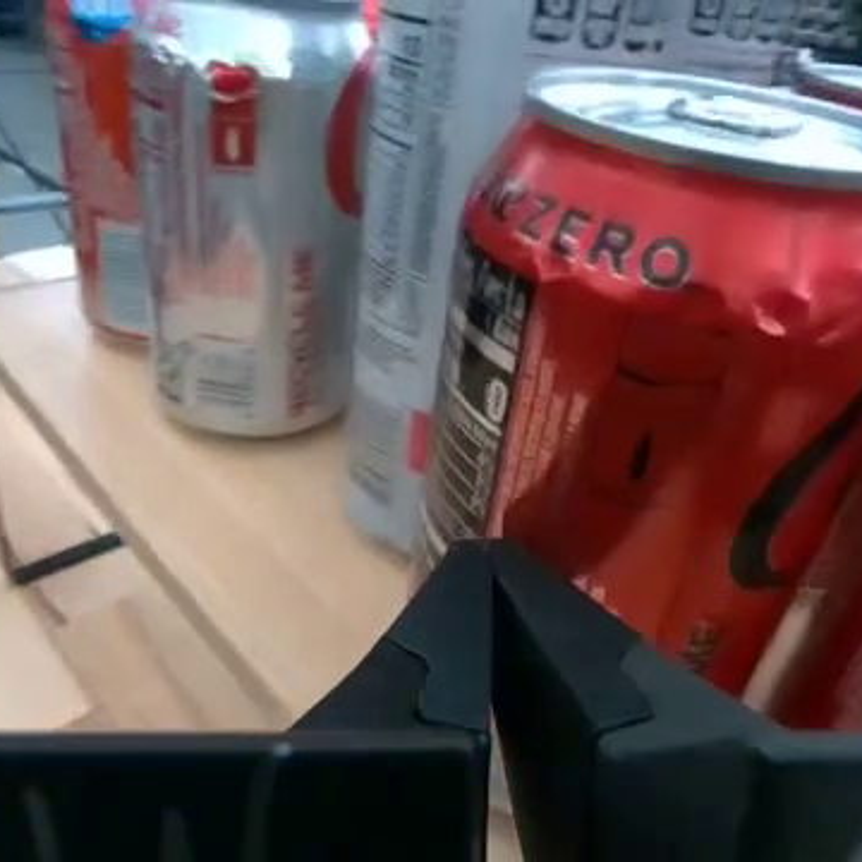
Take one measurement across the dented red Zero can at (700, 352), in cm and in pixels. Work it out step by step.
Physical size ≈ 6.1 cm
Opposite edges: (458, 243), (857, 424)
Size in pixels = √((857 − 458)² + (424 − 243)²) = 438 px
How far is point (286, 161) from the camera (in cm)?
18.9
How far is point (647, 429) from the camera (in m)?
0.106
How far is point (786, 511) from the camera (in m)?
0.109
